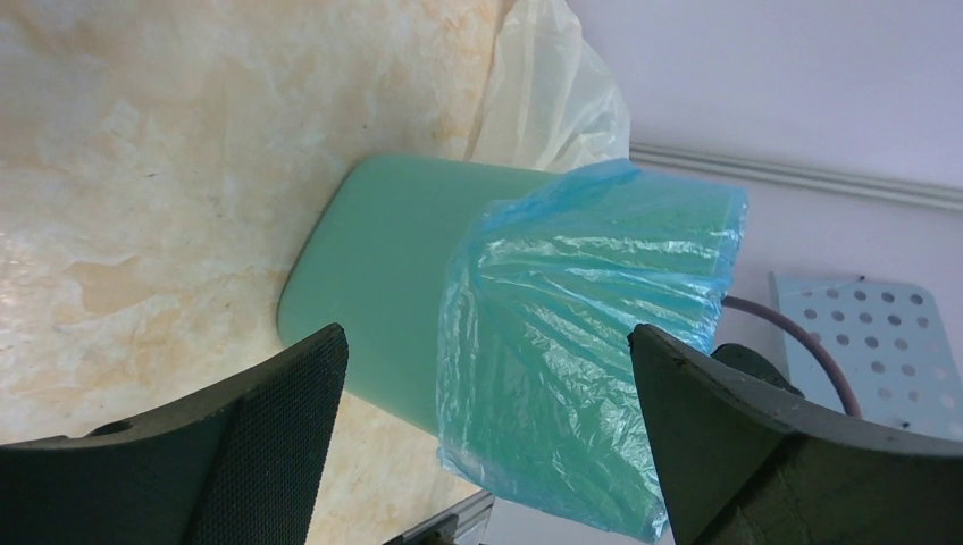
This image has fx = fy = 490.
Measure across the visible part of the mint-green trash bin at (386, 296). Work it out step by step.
Physical span ≈ 16.8 cm
Opposite edges: (346, 386), (452, 161)
Span in the image = sqrt((452 - 346)^2 + (386 - 161)^2) = 249 px
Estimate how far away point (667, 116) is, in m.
0.885
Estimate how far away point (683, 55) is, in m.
0.708
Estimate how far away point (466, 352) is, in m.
0.266
